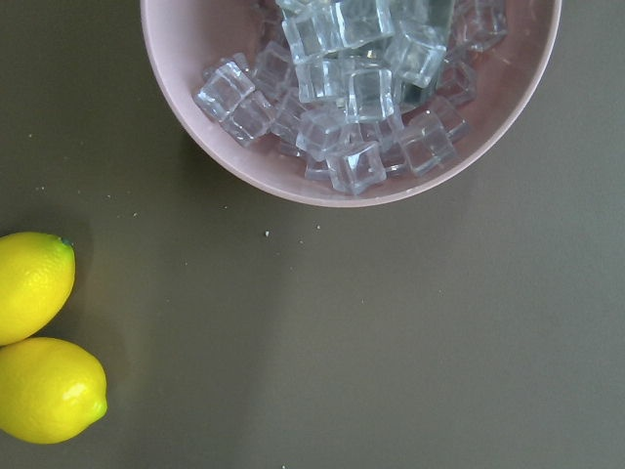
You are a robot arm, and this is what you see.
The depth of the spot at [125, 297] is 339 mm.
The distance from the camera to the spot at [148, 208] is 332 mm.
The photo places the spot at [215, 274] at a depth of 332 mm.
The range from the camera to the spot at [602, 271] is 309 mm.
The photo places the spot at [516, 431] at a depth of 324 mm.
